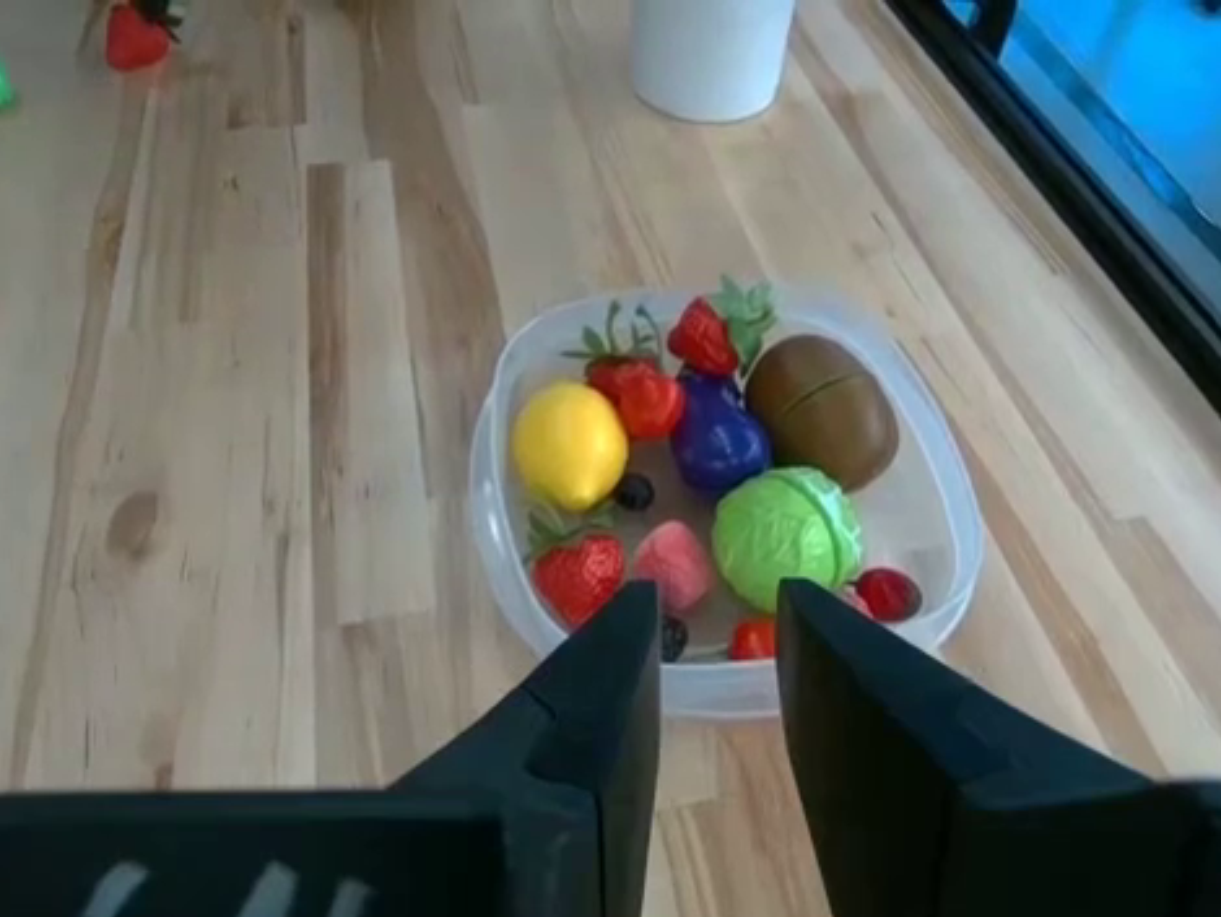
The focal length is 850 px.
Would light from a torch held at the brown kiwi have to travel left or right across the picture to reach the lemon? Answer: Left
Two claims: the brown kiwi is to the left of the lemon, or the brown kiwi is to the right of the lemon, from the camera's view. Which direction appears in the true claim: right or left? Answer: Right
